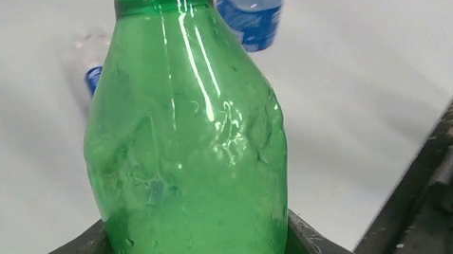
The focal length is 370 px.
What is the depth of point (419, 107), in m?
0.481
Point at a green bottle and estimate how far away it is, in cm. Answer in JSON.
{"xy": [187, 146], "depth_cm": 9.4}
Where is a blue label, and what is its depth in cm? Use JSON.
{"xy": [254, 28], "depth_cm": 36.2}
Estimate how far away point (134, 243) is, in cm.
10.7
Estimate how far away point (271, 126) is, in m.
0.104
